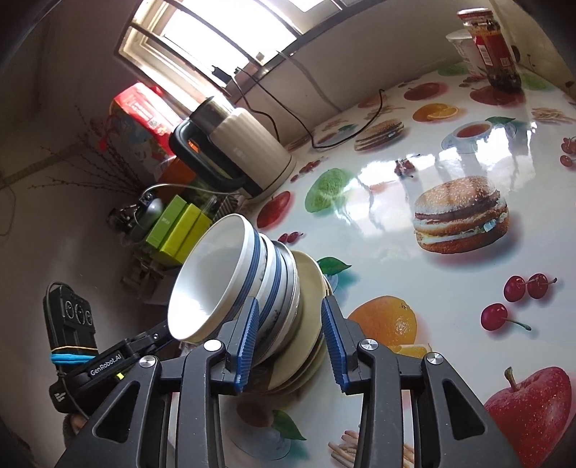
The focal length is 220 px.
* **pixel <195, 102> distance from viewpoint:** 25.6 inches
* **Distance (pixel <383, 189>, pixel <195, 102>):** 29.0 inches
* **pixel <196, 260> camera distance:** 8.1 inches
